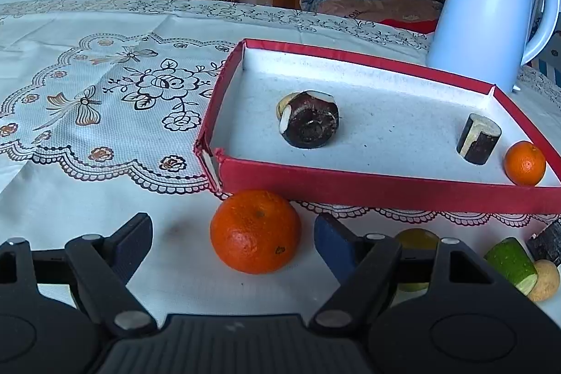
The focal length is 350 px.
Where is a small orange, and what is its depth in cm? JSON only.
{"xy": [254, 227], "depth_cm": 15.1}
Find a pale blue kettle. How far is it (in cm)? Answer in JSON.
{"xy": [480, 37], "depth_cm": 36.2}
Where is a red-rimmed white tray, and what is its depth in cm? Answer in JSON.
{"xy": [391, 153], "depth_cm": 25.5}
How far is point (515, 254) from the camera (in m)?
0.135
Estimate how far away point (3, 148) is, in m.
0.222
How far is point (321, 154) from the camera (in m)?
0.246
